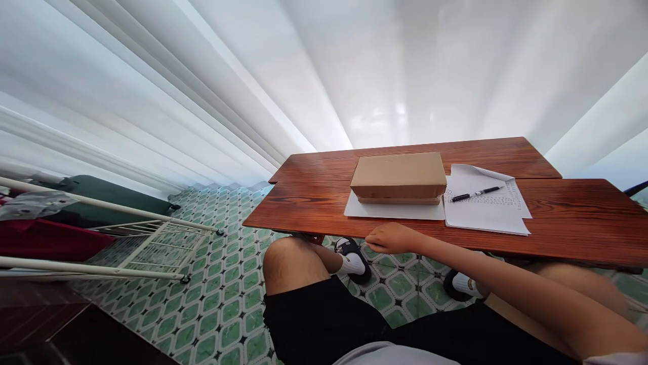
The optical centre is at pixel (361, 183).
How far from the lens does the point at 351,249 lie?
2.587 ft

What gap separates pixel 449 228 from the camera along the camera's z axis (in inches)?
14.50

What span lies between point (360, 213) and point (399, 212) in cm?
10.6

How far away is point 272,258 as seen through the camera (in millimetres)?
406

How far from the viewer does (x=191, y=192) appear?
1789 millimetres

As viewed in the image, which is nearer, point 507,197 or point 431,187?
point 431,187

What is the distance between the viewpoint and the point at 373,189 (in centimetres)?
37.8

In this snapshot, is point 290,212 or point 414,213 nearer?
point 414,213

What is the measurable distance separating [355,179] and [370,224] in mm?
165

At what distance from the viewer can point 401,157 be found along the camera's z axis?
1.325 ft

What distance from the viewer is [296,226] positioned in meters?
0.484

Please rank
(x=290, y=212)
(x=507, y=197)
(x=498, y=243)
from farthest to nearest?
(x=290, y=212) > (x=507, y=197) > (x=498, y=243)

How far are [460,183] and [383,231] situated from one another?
0.295 metres

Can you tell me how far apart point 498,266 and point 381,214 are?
0.813 ft

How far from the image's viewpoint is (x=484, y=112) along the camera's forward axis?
0.543 meters

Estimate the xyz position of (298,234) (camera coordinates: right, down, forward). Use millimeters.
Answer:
(-221, 239, 562)

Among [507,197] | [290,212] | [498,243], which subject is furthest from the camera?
[290,212]

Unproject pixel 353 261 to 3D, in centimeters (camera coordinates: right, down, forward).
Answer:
(-3.7, 47.9, 73.6)

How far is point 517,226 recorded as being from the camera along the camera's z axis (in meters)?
0.341

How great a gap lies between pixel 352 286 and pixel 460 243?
26.16 inches

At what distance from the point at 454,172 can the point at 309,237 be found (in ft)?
1.930

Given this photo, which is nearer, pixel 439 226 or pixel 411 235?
pixel 411 235

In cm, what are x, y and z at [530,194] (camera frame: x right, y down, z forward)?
(42.0, 3.9, 39.8)
